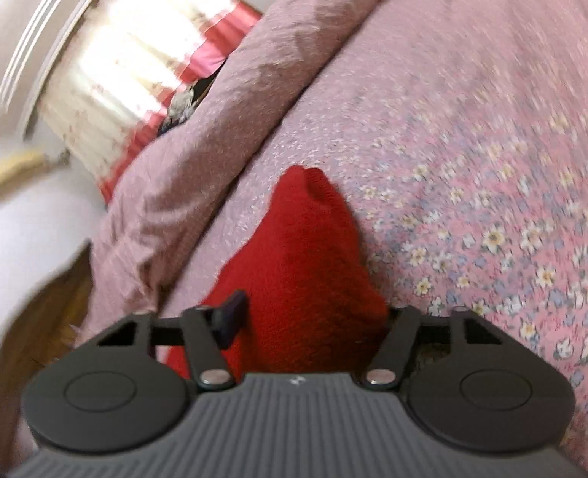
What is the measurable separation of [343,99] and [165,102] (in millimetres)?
2608

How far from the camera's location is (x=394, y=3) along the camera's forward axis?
379mm

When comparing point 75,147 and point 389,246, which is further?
point 75,147

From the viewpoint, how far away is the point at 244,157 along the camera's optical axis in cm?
53.7

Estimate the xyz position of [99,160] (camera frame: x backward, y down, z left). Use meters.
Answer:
(-2.185, -0.728, 1.877)

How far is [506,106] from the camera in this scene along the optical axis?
0.115 meters

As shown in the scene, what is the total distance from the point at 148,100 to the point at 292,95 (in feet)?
8.039

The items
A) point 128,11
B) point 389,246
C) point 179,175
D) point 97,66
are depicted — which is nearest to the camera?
point 389,246

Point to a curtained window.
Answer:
(123, 79)

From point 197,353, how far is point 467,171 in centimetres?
14.9

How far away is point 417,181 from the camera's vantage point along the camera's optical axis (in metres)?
0.158

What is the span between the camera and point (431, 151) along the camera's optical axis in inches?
6.22

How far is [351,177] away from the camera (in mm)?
224

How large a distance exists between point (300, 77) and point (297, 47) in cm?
6.5

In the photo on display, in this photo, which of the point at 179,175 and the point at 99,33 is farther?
the point at 99,33

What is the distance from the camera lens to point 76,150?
207.9 cm

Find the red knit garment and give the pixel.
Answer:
(309,266)

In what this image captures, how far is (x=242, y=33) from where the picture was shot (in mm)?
1996

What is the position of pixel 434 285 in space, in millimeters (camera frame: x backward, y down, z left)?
(-120, 22, -65)
